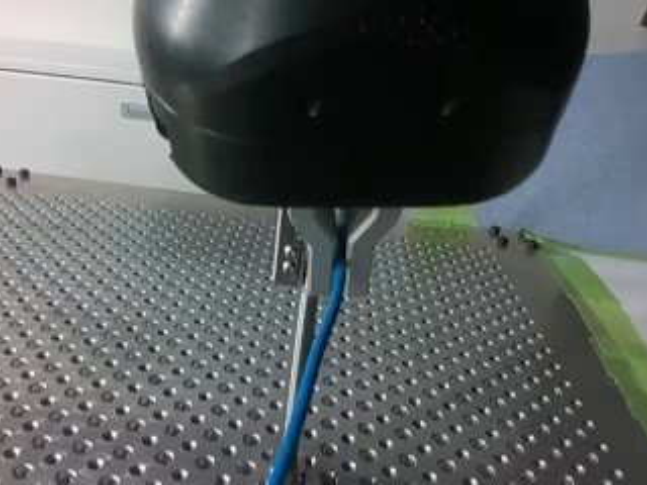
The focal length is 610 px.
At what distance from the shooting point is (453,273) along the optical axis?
0.542 metres

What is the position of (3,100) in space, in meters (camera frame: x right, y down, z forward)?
(-0.569, -0.253, 1.076)

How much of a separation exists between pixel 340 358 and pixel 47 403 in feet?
0.571

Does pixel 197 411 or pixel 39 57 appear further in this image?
pixel 39 57

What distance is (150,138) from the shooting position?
1.094 metres

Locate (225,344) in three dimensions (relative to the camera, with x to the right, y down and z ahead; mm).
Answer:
(-63, 65, 389)

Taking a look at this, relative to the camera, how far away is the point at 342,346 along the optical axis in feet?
1.330

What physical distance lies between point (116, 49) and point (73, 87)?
22.1 cm

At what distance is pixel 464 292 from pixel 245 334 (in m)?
0.200

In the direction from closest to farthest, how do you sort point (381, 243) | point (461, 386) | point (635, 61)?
point (461, 386)
point (381, 243)
point (635, 61)

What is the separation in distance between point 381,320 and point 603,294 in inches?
8.66

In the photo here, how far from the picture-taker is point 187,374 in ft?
1.160

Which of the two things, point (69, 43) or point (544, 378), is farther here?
point (69, 43)

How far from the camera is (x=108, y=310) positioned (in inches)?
16.17

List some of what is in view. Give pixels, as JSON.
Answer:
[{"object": "blue cable", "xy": [312, 364]}]

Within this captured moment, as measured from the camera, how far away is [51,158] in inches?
43.86

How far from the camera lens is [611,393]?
0.398 meters

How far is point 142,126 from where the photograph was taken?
108.6 cm
